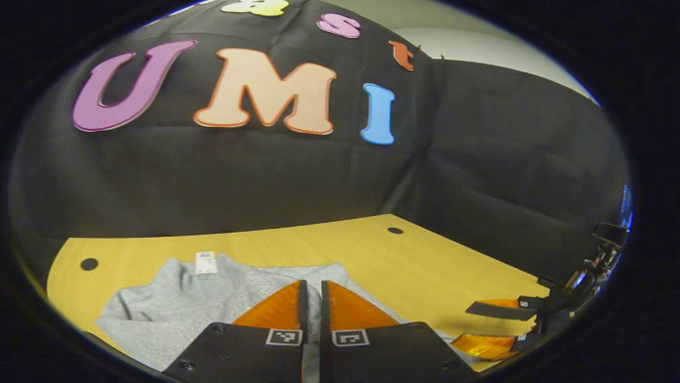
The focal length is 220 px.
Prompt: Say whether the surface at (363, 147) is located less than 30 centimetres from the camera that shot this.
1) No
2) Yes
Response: 1

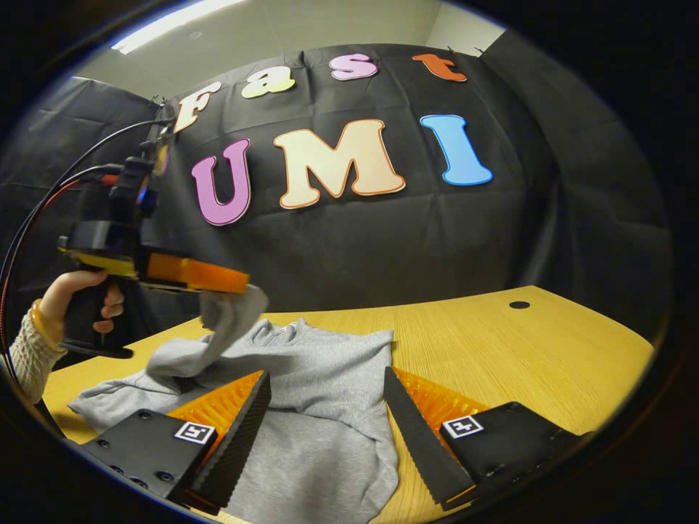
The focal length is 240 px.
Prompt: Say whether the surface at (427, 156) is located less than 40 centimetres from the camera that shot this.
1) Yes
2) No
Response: 2

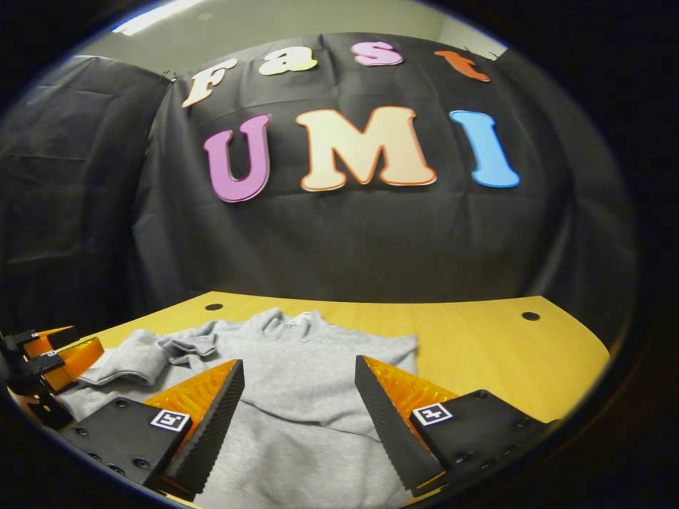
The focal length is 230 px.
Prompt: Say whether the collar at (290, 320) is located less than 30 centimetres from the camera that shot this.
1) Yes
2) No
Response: 2

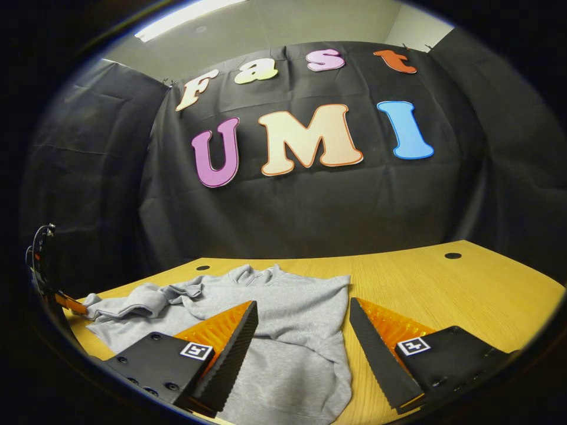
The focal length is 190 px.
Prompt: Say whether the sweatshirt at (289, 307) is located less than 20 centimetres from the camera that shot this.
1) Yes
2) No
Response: 2

